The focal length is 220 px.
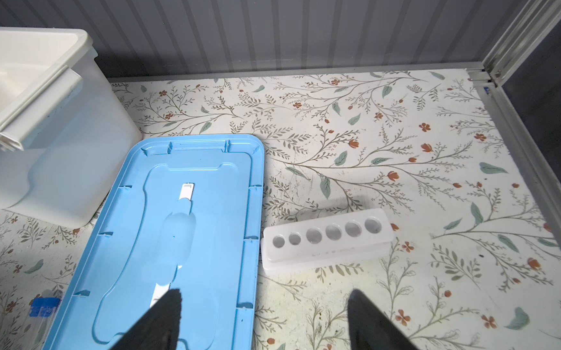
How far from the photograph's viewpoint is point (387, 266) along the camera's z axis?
27.2 centimetres

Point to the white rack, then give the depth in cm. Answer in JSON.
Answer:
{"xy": [328, 239], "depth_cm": 24.3}

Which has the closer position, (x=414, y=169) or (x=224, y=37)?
(x=414, y=169)

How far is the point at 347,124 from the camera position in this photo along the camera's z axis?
386 mm

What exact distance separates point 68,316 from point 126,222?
0.12 meters

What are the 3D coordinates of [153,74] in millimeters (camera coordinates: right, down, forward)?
(-324, -241, 533)

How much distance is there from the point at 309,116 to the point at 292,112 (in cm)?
3.3

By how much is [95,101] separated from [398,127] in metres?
0.46

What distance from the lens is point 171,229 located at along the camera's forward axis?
0.994 feet

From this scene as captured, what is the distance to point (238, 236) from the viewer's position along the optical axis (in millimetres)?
293

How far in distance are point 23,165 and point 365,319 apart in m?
0.35

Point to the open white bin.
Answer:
(16, 89)

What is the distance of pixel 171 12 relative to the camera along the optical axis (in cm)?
41.6

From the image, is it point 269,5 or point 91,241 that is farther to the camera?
point 269,5

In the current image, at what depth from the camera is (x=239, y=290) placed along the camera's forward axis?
26.1 cm

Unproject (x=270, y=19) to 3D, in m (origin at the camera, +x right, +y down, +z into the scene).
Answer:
(-0.020, -0.281, 0.422)

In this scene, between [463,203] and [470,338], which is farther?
[463,203]

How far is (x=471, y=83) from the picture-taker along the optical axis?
16.16 inches

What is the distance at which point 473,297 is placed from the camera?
0.25 metres
